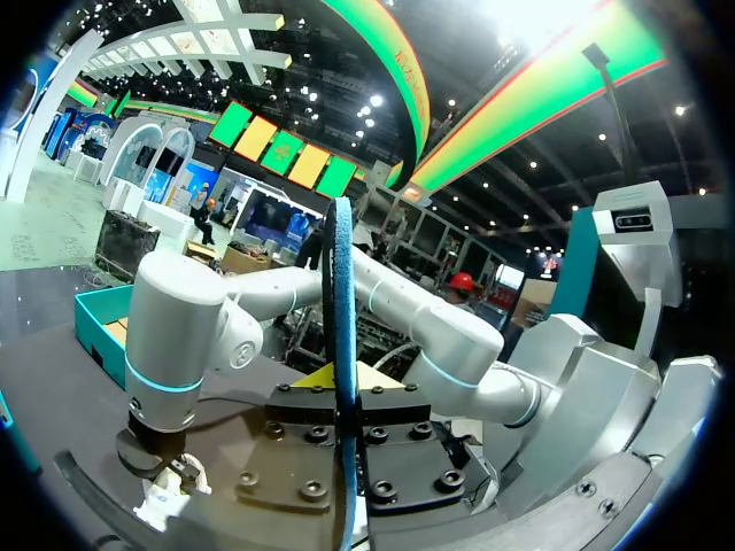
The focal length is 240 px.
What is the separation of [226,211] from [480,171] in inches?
282.50

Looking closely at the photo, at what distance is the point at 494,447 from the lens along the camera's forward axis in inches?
15.10

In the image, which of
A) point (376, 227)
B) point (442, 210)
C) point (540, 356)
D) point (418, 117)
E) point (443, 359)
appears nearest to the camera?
point (443, 359)

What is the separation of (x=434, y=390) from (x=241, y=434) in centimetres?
53.5

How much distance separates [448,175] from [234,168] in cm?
604.7

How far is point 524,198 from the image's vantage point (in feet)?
17.586

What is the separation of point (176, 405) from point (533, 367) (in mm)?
606

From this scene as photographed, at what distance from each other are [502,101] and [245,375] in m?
4.890

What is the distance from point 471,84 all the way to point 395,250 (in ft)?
12.428

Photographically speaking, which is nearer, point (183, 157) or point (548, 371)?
point (548, 371)

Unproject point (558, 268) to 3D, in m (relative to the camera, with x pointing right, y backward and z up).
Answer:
(5.797, -5.295, 0.189)

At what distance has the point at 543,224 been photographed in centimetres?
564.6

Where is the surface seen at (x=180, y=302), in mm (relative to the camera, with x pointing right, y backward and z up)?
(-139, -153, -22)

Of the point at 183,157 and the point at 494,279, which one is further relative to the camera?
the point at 183,157

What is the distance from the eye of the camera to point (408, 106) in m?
3.949

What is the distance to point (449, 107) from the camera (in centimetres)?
398.3

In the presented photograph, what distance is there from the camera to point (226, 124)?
5.326 m

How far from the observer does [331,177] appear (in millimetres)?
6737

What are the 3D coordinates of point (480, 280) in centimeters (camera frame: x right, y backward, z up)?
(137.6, -251.2, -6.9)

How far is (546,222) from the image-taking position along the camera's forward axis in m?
5.520

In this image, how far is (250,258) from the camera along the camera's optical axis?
302.3 centimetres

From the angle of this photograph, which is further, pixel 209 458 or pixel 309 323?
pixel 309 323

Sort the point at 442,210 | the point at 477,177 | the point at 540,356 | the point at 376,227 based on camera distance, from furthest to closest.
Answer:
the point at 442,210, the point at 477,177, the point at 376,227, the point at 540,356
